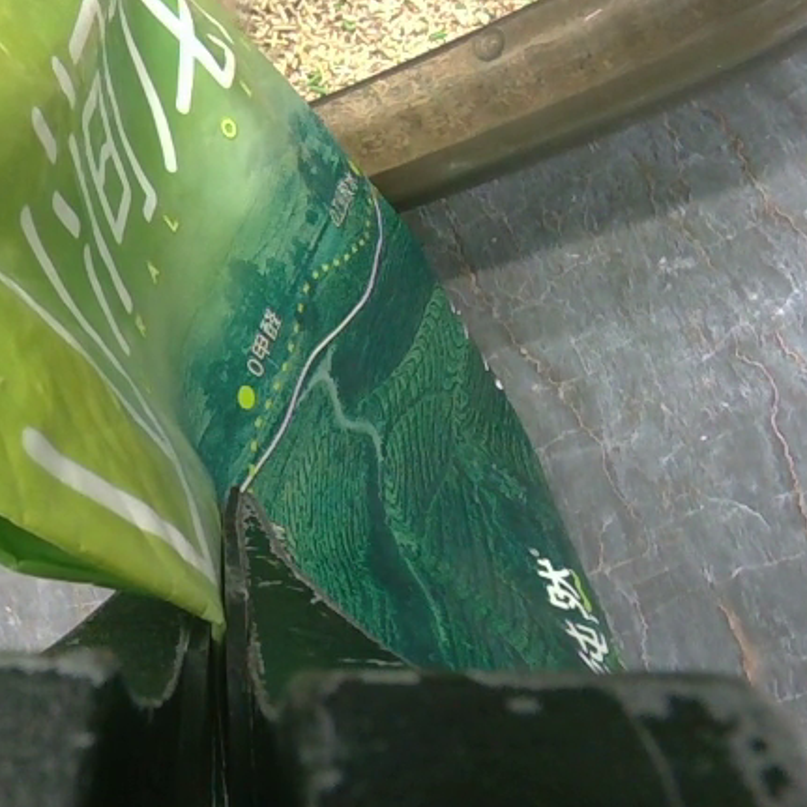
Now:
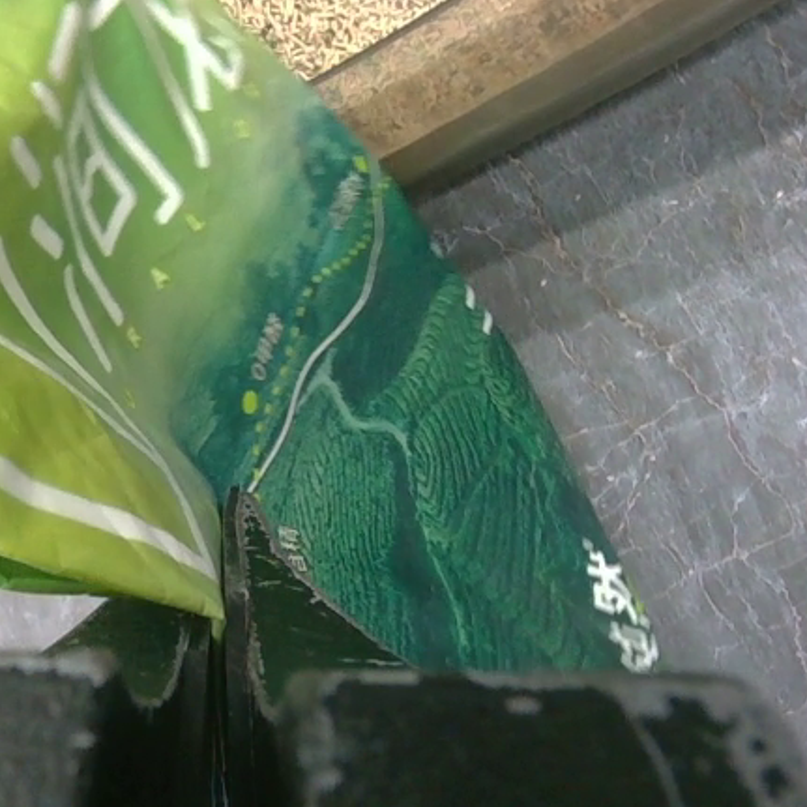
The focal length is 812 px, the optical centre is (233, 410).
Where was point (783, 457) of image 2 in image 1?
[646, 488]
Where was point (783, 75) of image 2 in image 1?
[674, 157]
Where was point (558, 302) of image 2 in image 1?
[469, 333]
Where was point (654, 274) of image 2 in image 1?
[553, 317]
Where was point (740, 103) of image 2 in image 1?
[638, 176]
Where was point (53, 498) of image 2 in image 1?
moved
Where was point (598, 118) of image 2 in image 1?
[517, 171]
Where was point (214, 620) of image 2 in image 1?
on the gripper
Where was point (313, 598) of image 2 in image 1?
on the gripper
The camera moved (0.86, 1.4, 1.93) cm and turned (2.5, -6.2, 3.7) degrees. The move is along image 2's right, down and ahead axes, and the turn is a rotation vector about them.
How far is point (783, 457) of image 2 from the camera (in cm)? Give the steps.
Same point in image 1: (646, 488)
Lens distortion: small
With the camera's turn undone = (646, 488) rotated by (-2.5, 6.2, -3.7) degrees = (772, 498)
Disparity in y = 498 - 457 = 41 px
Pixels from centre = 498 - 410 = 88 px
Depth = (focal length * move down - pixels from centre * move ahead) / disparity = (812 * 1.4 - 88 * 1.93) / 41 = (1136.8 - 169.84) / 41 = 966.96 / 41 = 23.6 cm
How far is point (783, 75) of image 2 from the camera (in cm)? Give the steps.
Same point in image 1: (674, 157)
Lens distortion: small
With the camera's turn undone = (674, 157) rotated by (-2.5, 6.2, -3.7) degrees = (770, 148)
Disparity in y = 148 - 75 = 73 px
Pixels from centre = 148 - 410 = -262 px
Depth = (focal length * move down - pixels from centre * move ahead) / disparity = (812 * 1.4 - (-262) * 1.93) / 73 = (1136.8 - (-505.66)) / 73 = 1642.46 / 73 = 22.5 cm
